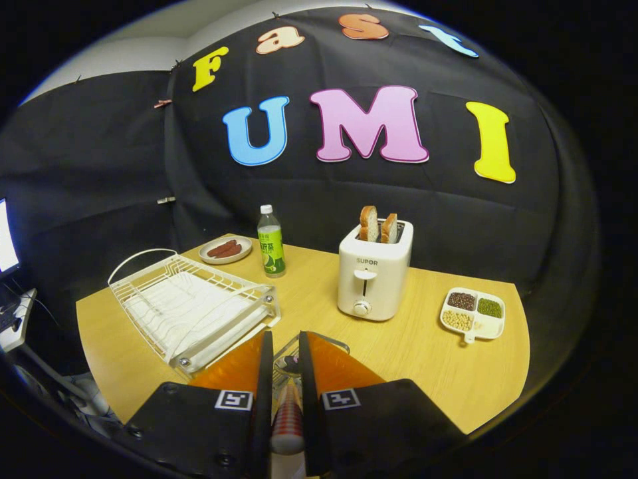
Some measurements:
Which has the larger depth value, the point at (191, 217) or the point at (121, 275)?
The point at (191, 217) is further.
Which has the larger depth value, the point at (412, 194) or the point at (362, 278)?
The point at (412, 194) is further.
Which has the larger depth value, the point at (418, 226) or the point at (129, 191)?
The point at (129, 191) is further.
